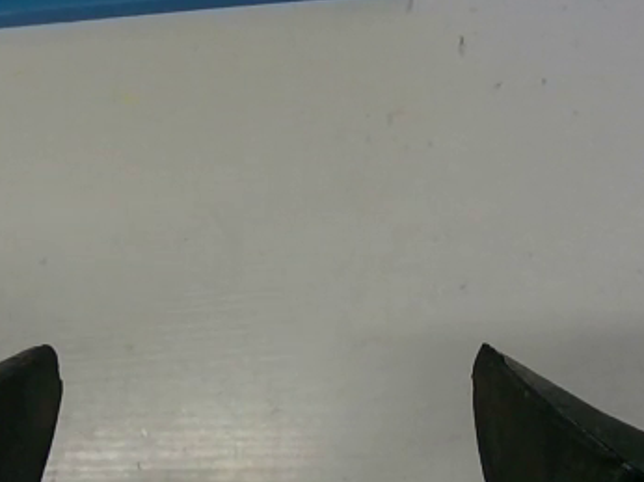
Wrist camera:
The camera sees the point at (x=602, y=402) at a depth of 0.276 m.
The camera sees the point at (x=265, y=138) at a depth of 0.352 m.
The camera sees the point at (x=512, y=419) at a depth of 0.121 m.
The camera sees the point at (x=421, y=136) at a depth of 0.336 m.
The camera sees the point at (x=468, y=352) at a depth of 0.293 m.
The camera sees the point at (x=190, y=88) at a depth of 0.373 m.
